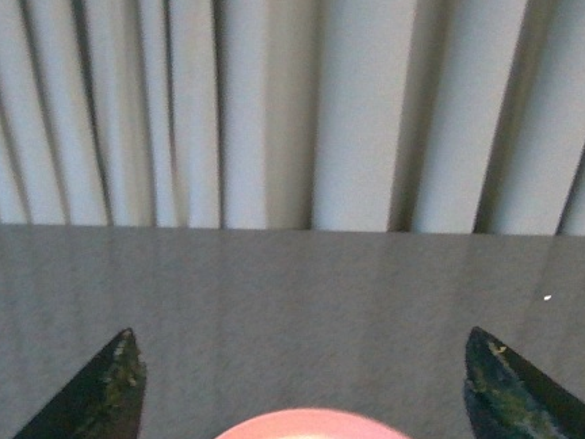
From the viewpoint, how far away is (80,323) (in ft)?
1.627

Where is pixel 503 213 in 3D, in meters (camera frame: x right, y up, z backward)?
(0.263, 0.008, -0.704)

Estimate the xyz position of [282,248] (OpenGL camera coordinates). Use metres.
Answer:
(-0.013, -0.034, -0.643)

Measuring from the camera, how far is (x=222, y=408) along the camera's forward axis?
1.375ft

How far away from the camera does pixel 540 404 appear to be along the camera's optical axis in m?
0.079

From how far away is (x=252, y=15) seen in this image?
544 millimetres

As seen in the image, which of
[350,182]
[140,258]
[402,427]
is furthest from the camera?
[350,182]

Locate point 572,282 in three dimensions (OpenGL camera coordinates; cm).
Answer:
(30.7, -7.0, -62.3)

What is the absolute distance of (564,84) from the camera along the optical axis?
1.946 ft

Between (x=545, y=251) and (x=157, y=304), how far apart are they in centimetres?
46.5

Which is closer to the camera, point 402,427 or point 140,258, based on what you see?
point 402,427

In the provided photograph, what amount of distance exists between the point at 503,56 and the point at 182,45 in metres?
0.330

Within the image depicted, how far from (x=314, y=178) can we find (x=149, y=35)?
0.846 ft

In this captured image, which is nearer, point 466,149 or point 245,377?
point 245,377

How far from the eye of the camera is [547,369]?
19.41 inches

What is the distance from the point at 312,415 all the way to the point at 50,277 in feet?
1.081

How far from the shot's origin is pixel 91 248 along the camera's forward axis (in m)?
0.610

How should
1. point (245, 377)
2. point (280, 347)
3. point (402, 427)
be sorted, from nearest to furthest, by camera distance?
point (402, 427) < point (245, 377) < point (280, 347)

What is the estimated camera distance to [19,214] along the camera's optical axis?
2.101ft

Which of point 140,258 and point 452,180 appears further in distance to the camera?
point 452,180

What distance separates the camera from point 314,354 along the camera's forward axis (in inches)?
19.13

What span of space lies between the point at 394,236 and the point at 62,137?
0.415m

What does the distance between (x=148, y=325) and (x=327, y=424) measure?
0.203 meters
